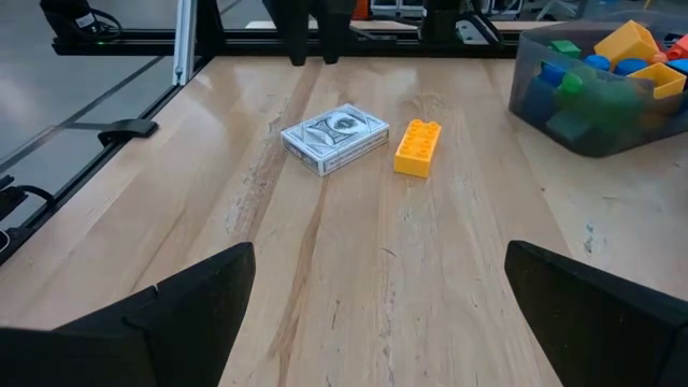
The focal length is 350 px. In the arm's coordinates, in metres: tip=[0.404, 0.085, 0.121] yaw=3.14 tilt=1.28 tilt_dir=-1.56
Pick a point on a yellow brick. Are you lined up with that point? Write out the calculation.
Yellow brick: pixel (414, 151)
Where the gripper would land if lowered straight down: below the image
Offset right in the image ≈ 0.047 m
Offset up in the image ≈ 0.203 m
Image right, in the arm's axes = (cos(yaw), sin(yaw)) = (cos(3.14), sin(3.14)) = (-1.000, 0.002)
Image up, in the arm's axes = (-sin(yaw), cos(yaw)) = (-0.002, -1.000)
Move = offset right × image right + offset up × image up = 0.047 × (-1.000, 0.002) + 0.203 × (-0.002, -1.000) = (-0.047, -0.203) m
New position = tip + move = (0.404, 0.085) + (-0.047, -0.203) = (0.357, -0.118) m
Length of the move = √((-0.047)² + (-0.203)²) = 0.208 m
Lined up (within 0.02 m)? 0.208 ≥ 0.02, so no
